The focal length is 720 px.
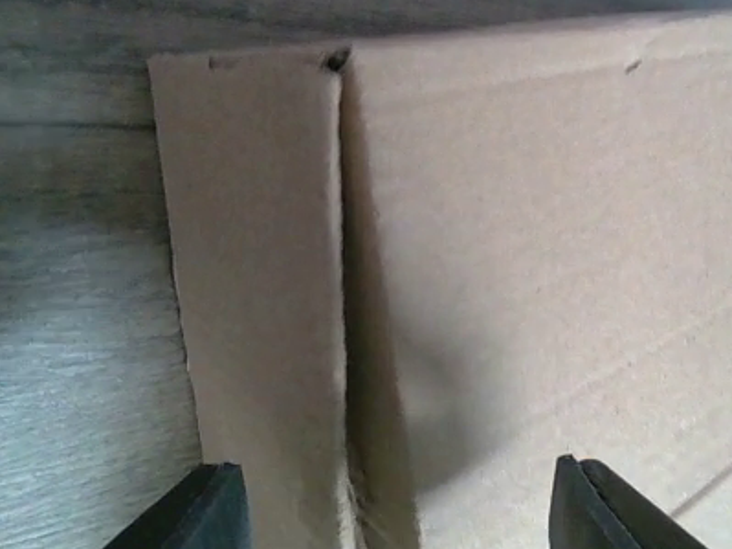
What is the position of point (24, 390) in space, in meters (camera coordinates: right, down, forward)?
(-0.058, 0.020, 0.125)

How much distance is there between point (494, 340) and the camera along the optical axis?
0.342 feet

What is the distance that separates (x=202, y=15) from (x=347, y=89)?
0.05 meters

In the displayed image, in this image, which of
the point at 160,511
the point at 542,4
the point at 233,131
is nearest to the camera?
the point at 160,511

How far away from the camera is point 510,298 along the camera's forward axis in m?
0.10

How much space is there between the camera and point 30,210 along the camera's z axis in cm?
11.7

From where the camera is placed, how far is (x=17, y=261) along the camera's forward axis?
118 millimetres

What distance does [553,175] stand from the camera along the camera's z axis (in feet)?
0.35

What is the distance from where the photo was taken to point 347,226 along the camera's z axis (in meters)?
0.09

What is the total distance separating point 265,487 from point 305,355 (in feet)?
0.12

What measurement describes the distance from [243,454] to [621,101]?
0.09m

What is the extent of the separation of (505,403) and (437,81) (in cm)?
4.8

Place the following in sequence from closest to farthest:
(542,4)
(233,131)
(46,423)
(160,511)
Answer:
(160,511) < (233,131) < (46,423) < (542,4)

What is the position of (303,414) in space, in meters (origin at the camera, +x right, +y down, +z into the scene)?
(-0.009, 0.021, 0.109)

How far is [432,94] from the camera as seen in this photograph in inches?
3.60

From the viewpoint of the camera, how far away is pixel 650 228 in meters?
0.12

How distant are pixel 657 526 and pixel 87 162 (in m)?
0.10

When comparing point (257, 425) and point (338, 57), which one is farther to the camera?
point (257, 425)

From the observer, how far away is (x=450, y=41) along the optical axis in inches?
3.68

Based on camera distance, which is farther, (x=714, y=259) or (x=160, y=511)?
(x=714, y=259)

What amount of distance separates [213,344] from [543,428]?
0.193 feet

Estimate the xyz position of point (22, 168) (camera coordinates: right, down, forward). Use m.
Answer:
(-0.054, -0.017, 0.115)
